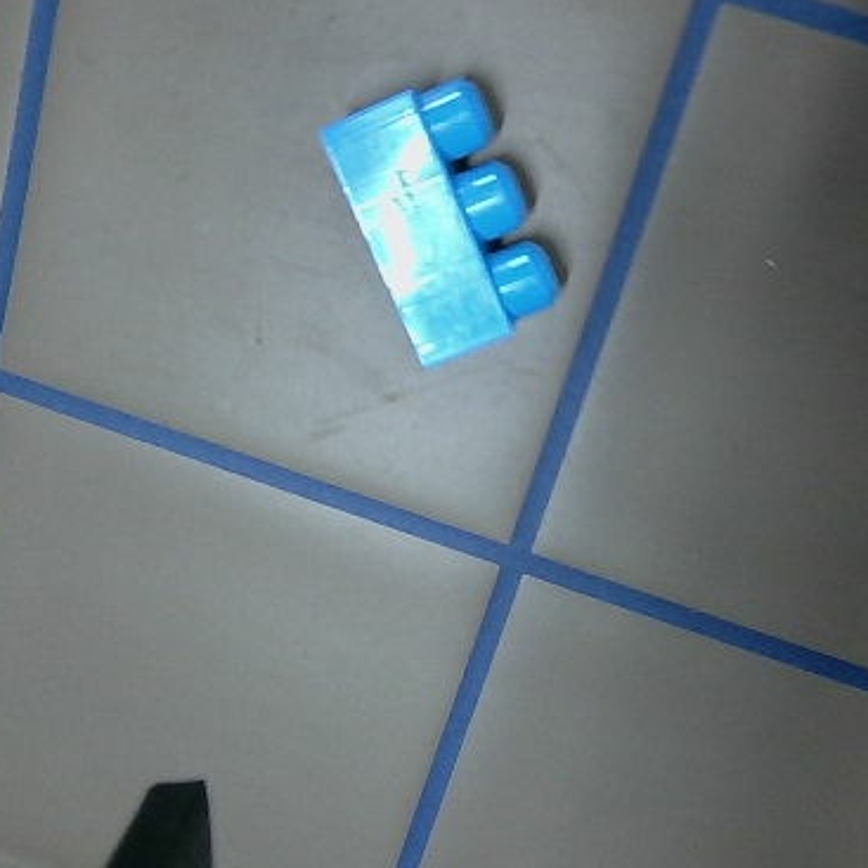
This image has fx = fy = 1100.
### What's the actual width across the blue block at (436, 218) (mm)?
Looks like 58 millimetres.

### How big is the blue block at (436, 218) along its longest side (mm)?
It's about 93 millimetres long.

